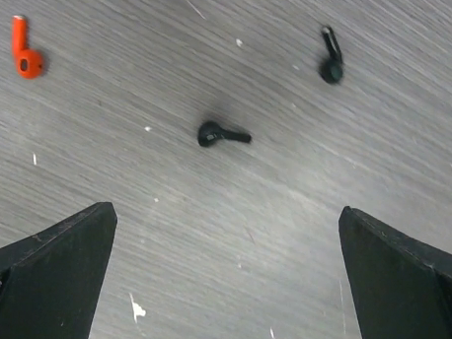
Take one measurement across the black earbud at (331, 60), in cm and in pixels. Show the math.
Real span ~ 3.1 cm
Opposite edges: (331, 29), (331, 84)
Span in pixels = 84 - 29 = 55 px
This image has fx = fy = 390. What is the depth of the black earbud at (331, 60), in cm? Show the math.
Distance = focal length * real span / span in pixels = 390 * 3.1 / 55 = 22.0 cm
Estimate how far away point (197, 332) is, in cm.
27.4
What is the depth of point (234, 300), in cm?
26.9
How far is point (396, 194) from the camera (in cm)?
25.8
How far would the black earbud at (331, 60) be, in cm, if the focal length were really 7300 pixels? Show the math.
Distance = focal length * real span / span in pixels = 7300 * 3.1 / 55 = 411.5 cm
